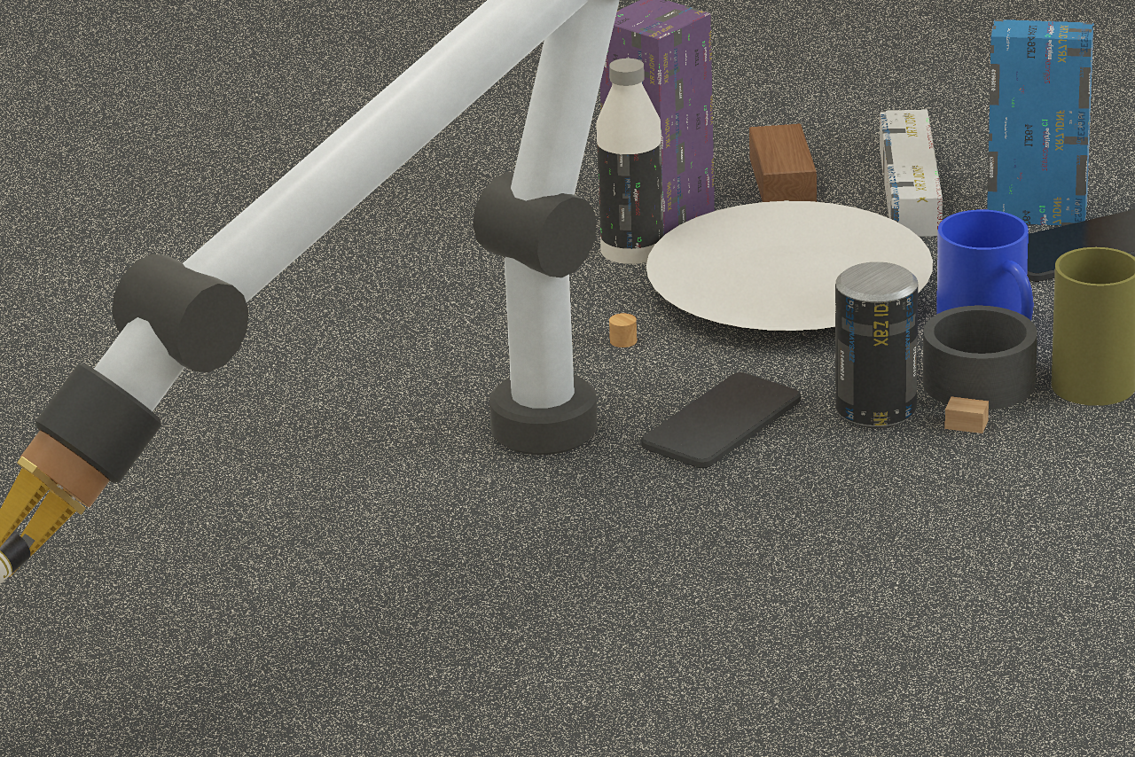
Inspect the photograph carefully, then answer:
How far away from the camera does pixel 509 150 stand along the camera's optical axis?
11.049 feet

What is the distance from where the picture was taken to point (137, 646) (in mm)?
2629

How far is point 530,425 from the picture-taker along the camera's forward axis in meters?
2.84

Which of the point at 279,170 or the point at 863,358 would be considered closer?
the point at 863,358

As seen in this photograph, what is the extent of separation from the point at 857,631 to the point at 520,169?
0.46m

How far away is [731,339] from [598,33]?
1.235 feet

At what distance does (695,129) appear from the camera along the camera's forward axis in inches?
124.93

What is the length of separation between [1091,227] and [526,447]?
0.62 meters

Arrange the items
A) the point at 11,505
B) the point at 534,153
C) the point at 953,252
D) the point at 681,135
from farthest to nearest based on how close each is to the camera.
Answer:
1. the point at 681,135
2. the point at 953,252
3. the point at 534,153
4. the point at 11,505

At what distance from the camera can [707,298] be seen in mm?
3072

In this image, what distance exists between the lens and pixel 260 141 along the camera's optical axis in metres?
3.41

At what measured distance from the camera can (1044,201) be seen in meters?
3.17

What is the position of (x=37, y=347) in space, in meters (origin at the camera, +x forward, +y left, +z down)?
(3.052, 0.456, -0.027)

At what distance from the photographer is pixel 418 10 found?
3677mm

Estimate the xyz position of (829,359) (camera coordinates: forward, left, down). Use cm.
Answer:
(297.9, -22.0, -1.6)

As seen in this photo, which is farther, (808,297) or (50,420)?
(808,297)

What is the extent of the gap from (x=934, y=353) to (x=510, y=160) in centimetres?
60.3

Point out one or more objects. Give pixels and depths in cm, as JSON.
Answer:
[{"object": "block", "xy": [966, 415], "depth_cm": 285.7}, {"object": "box", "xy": [1040, 120], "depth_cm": 313.6}]
